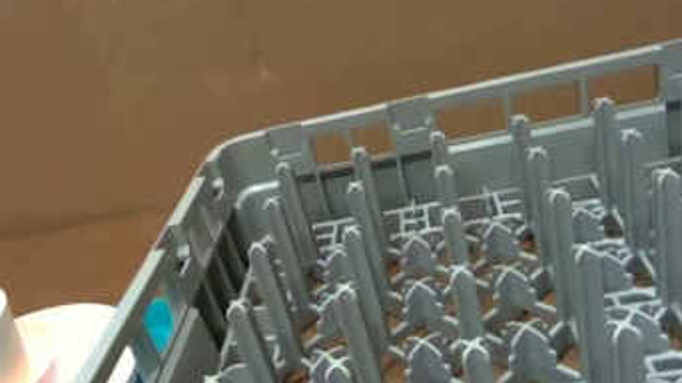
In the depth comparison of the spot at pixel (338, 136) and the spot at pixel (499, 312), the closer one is the spot at pixel (499, 312).
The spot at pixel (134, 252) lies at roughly 23.7 in from the camera.
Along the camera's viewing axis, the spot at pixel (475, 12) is 21.9 in out.
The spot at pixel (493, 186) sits 18.9 in from the camera.
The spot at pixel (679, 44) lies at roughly 17.3 in from the camera.
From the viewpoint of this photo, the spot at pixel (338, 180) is 19.7 in away.
